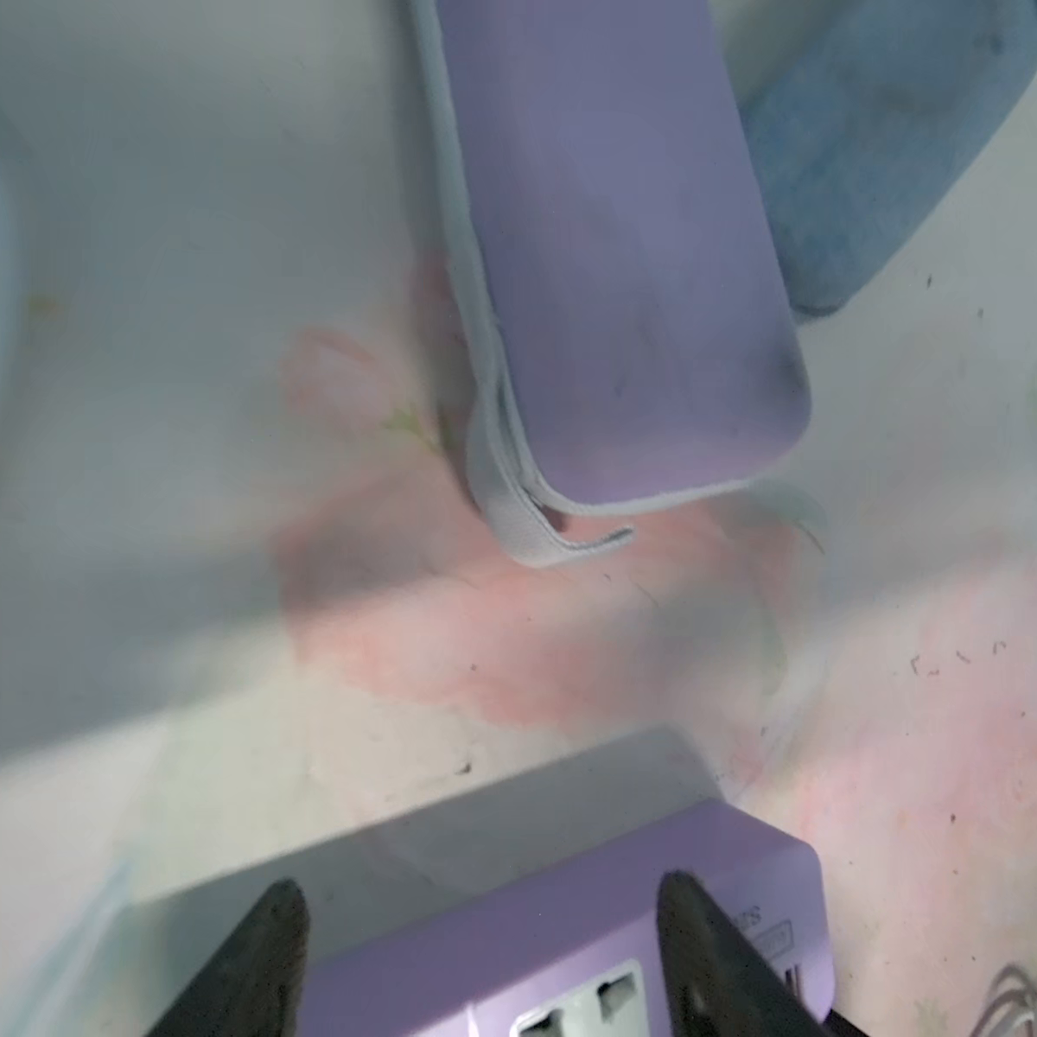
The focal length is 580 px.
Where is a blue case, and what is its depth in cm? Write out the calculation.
Location: (881, 136)
Endpoints: (803, 48), (949, 191)
Span in the image = sqrt((949 - 803)^2 + (191 - 48)^2) = 204 px
True span ≈ 5.9 cm
Depth = focal length * true span / span in the image = 580 * 5.9 / 204 = 16.8 cm
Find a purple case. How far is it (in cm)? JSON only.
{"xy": [612, 270], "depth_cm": 11.6}
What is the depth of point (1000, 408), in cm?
24.2
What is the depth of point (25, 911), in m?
0.114
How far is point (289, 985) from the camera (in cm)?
8.3
